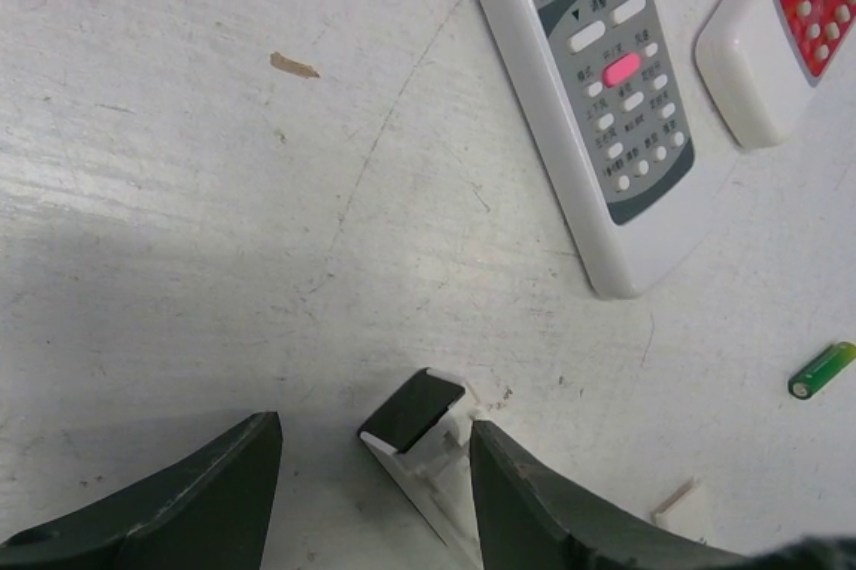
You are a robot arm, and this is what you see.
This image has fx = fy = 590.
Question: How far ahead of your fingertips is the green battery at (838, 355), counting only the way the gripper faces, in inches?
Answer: 4 in

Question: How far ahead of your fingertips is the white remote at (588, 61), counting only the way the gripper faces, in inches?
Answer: 4 in

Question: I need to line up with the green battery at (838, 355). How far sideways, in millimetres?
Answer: 216 mm right

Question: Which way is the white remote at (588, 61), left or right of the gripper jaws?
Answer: Right

